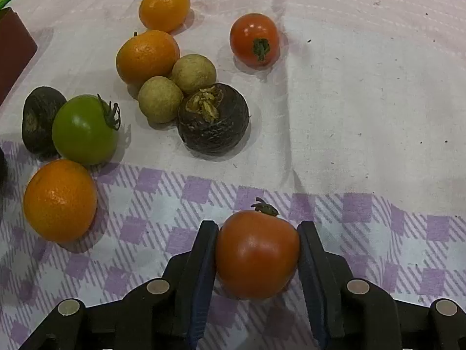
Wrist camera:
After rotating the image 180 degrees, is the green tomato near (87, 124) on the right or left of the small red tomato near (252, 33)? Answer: right
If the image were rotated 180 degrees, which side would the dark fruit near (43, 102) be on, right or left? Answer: right
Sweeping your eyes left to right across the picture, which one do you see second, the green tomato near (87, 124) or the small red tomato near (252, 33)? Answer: the small red tomato
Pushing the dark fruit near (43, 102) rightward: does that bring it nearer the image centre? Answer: yes
